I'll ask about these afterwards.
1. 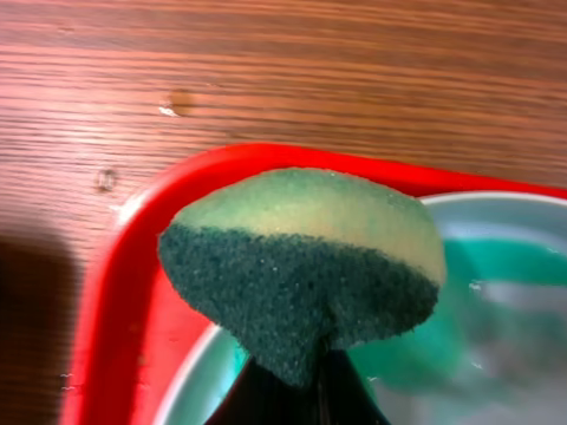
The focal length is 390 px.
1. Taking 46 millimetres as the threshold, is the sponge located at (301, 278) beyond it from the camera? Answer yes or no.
Yes.
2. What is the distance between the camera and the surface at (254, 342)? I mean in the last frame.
72 millimetres.
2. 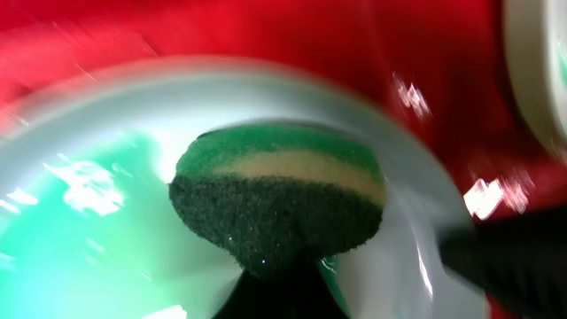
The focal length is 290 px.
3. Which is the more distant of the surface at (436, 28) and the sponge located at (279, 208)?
The surface at (436, 28).
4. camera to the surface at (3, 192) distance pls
77 millimetres.
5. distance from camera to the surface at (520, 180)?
126 millimetres.
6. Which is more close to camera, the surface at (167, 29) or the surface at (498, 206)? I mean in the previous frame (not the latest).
The surface at (498, 206).
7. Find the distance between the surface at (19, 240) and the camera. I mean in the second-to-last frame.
128 millimetres.
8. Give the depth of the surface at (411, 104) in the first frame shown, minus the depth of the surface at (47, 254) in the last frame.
41 millimetres.
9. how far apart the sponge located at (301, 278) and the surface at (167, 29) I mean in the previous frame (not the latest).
105 millimetres.
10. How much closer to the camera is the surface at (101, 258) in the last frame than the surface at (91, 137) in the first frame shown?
39 millimetres.
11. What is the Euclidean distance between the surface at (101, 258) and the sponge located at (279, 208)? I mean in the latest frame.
61 millimetres.
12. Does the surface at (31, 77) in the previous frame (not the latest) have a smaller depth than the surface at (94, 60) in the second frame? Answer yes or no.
No.
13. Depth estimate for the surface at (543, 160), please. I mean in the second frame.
125 millimetres.
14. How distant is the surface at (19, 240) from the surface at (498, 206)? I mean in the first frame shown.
151 millimetres.
